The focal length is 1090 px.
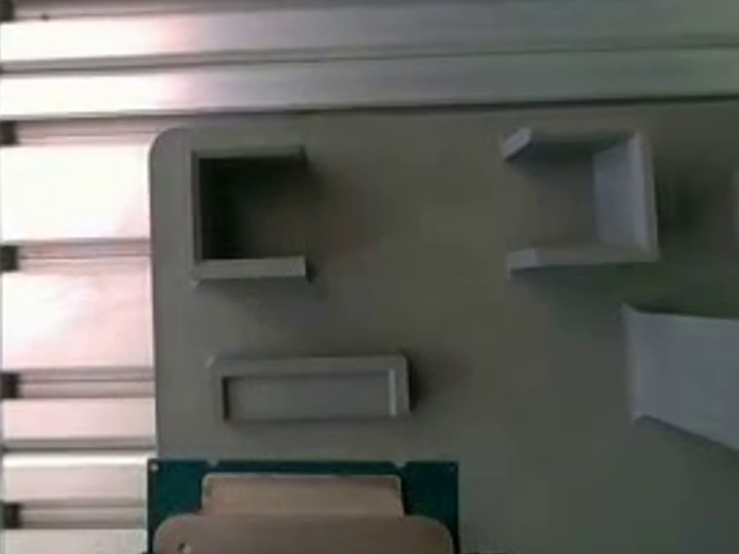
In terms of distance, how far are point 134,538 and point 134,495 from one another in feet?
0.042

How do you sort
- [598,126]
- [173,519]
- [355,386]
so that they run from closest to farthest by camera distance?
[173,519] < [598,126] < [355,386]

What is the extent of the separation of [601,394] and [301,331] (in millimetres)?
91

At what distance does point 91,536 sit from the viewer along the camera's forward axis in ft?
1.092

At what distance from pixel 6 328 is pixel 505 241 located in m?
0.157

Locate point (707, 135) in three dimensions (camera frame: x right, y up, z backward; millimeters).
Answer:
(101, 43, -338)

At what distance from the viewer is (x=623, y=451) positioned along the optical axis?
13.23 inches

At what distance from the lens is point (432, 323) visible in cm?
33.2

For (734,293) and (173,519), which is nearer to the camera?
(173,519)

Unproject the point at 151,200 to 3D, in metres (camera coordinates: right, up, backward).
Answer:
(-0.067, 0.023, -0.329)

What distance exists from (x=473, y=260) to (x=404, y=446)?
5.9cm

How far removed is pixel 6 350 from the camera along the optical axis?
0.333 m

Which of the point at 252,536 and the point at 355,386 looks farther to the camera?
the point at 355,386

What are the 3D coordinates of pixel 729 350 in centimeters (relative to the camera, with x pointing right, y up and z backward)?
(8.2, -1.6, -26.3)

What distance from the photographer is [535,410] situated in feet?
1.097

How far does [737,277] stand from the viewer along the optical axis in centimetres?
33.8

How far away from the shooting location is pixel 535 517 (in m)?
0.334

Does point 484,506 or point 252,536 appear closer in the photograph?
point 252,536

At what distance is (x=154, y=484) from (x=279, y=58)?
204 mm

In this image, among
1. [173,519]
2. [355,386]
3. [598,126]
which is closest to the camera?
[173,519]

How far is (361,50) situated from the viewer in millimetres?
339

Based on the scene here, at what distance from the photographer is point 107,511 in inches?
13.17

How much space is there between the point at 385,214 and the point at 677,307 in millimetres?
91
